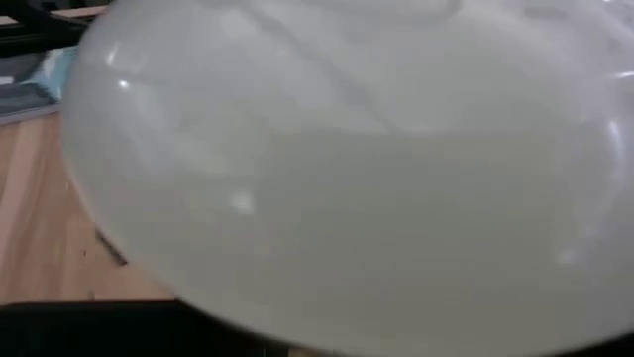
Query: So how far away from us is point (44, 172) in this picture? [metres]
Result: 0.262 m or so.
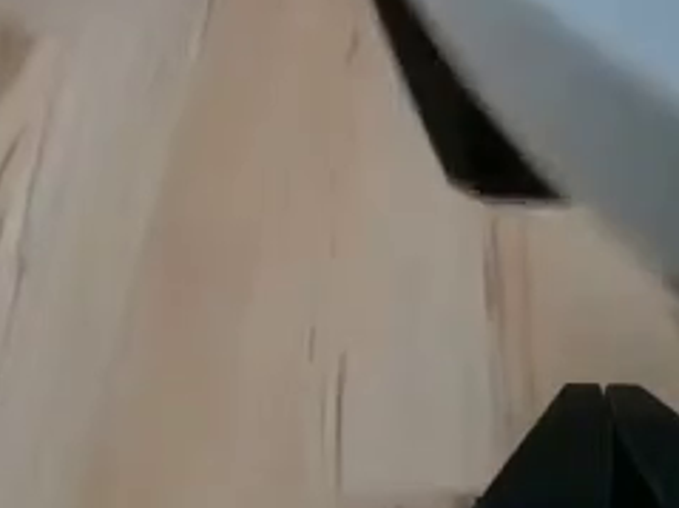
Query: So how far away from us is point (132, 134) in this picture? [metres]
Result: 0.288 m or so.
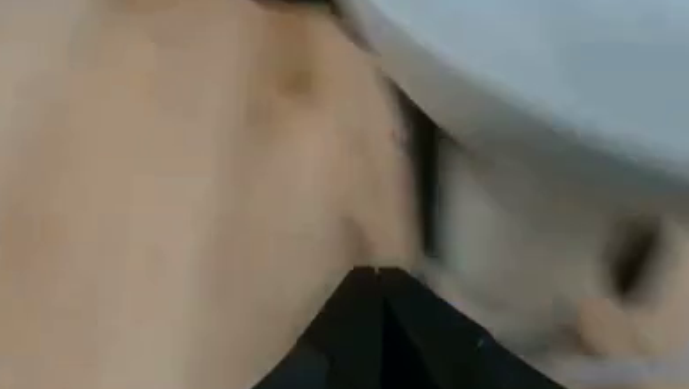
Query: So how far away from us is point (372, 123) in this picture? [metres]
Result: 0.301 m or so.
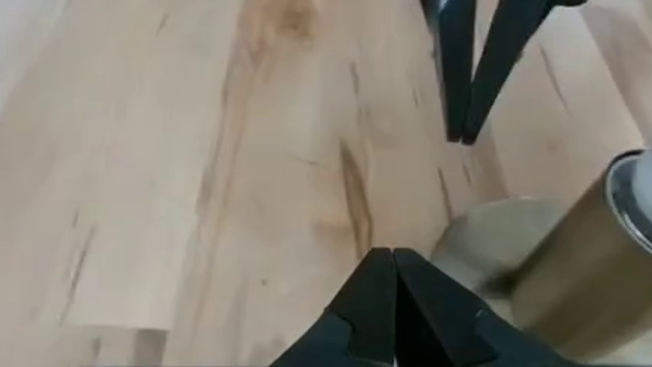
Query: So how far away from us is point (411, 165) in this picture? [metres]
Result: 0.222 m or so.
